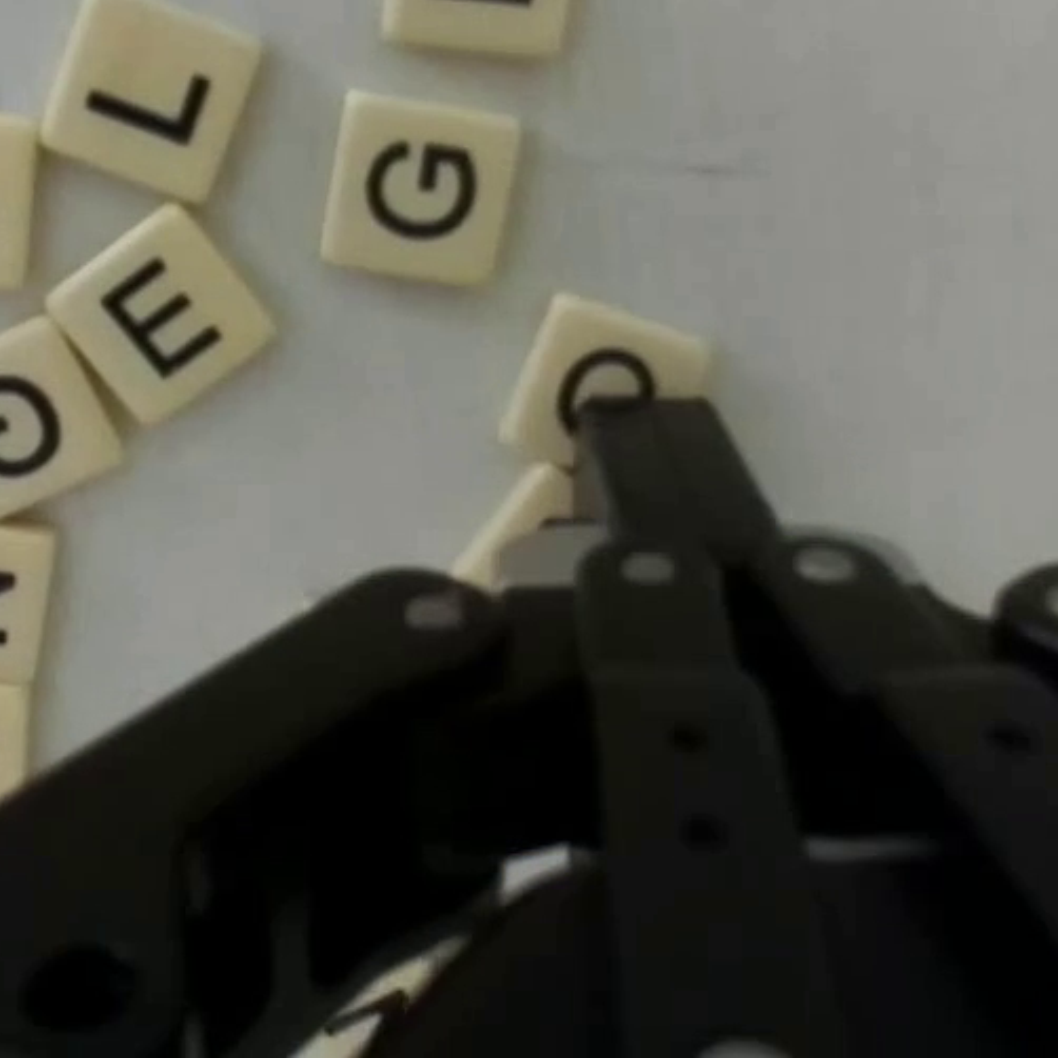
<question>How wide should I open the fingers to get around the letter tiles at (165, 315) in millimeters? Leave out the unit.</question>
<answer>20</answer>
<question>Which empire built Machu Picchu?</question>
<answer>The Inca Empire built Machu Picchu.</answer>
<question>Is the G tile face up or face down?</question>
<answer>The G tile is face up.</answer>
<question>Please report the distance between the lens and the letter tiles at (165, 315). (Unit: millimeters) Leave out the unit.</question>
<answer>168</answer>
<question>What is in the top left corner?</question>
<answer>A tile with the letter L</answer>
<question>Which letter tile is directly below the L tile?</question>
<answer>The E tile</answer>
